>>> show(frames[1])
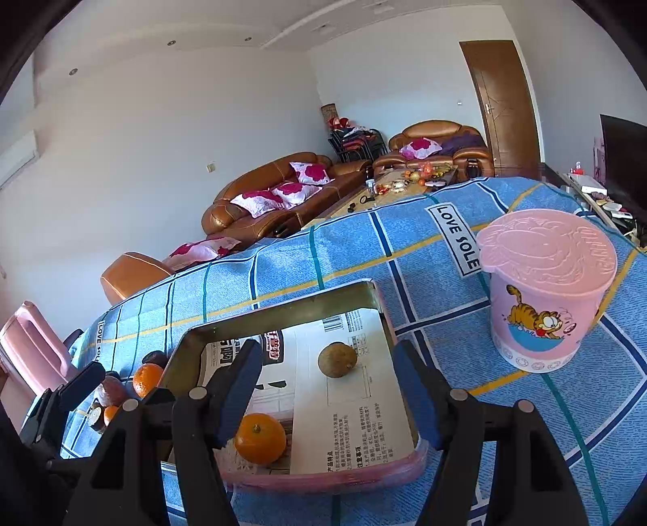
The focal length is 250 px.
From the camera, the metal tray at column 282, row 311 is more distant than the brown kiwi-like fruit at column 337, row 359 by 50 millimetres.
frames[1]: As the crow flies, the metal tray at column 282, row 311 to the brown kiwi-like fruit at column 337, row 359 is 75 millimetres.
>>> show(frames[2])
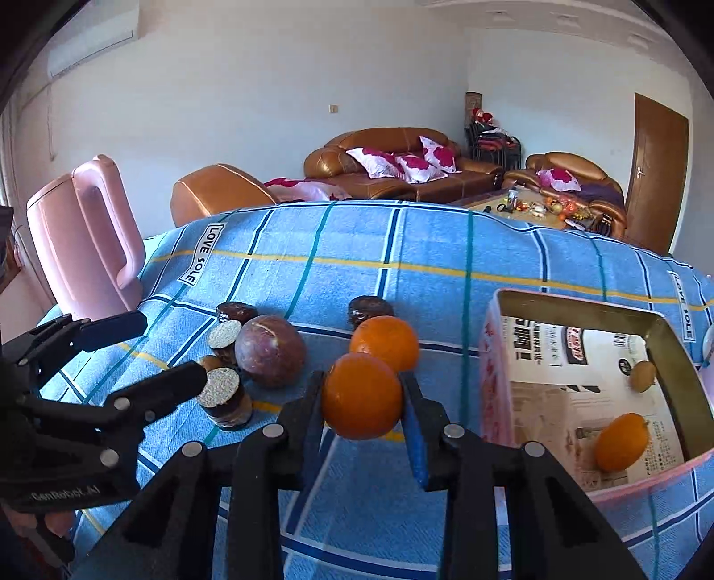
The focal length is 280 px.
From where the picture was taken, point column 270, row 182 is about 1589 millimetres away.
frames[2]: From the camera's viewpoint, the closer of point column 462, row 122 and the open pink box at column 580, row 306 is the open pink box at column 580, row 306.
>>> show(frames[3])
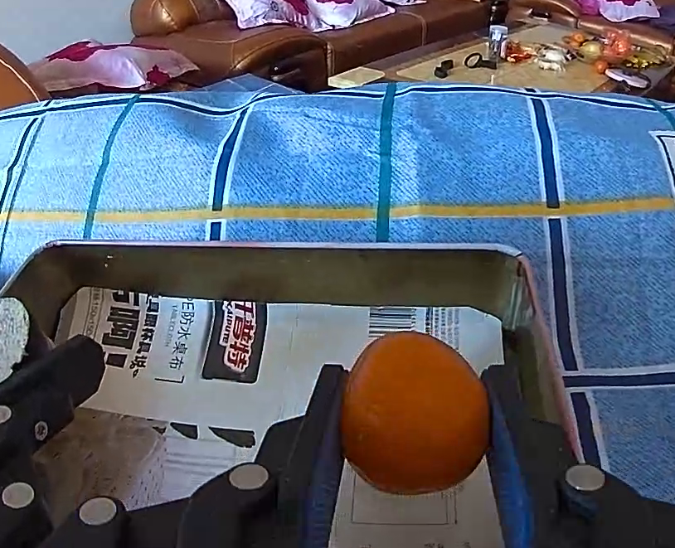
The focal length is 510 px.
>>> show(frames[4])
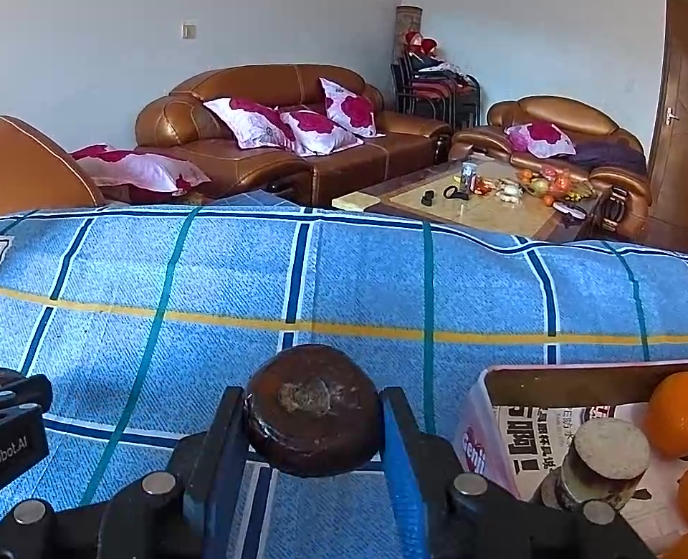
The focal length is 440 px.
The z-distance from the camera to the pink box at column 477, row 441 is 167 millimetres.
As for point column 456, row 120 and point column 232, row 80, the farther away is point column 456, row 120.
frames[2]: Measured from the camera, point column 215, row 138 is 1632 millimetres away.
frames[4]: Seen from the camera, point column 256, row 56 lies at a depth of 2689 millimetres.
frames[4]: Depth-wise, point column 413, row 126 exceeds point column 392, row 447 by 3079 millimetres.
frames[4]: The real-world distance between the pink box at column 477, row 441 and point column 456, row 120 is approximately 3790 millimetres.
